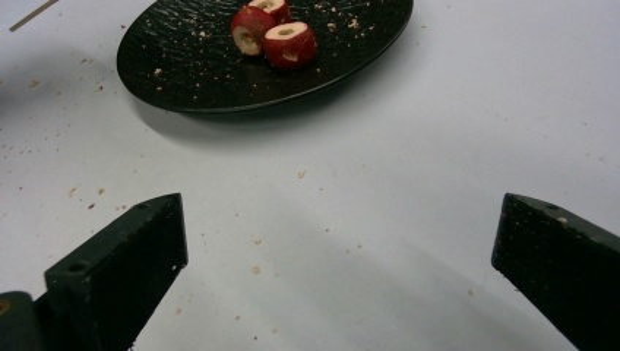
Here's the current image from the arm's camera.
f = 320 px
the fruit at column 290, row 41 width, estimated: 30 mm.
